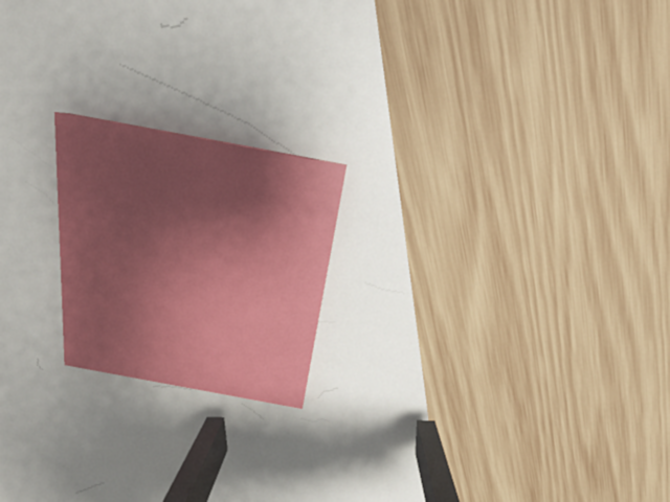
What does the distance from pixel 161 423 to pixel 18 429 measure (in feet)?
0.178

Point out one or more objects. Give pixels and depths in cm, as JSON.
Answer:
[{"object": "tile", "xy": [192, 257], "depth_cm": 10.9}]

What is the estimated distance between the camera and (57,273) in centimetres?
11.9

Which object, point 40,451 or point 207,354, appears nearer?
point 207,354

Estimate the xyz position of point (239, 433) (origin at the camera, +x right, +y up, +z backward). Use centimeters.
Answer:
(-3.4, -6.4, -13.3)

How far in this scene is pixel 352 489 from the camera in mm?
138

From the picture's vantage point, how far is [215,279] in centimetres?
11.1

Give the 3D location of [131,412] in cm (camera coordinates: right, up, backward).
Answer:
(-7.1, -5.7, -13.3)

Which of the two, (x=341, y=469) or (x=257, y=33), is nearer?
(x=257, y=33)

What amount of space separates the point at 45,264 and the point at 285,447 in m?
0.099

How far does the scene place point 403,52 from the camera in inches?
3.80

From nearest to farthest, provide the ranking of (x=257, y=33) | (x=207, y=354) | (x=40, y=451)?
(x=257, y=33) → (x=207, y=354) → (x=40, y=451)

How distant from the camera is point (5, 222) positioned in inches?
4.53

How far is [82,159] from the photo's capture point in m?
0.103

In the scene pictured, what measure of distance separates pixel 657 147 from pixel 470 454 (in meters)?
0.109

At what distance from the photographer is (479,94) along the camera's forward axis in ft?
0.323

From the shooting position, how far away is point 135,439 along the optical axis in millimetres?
136

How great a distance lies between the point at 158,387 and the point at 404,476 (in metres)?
0.091
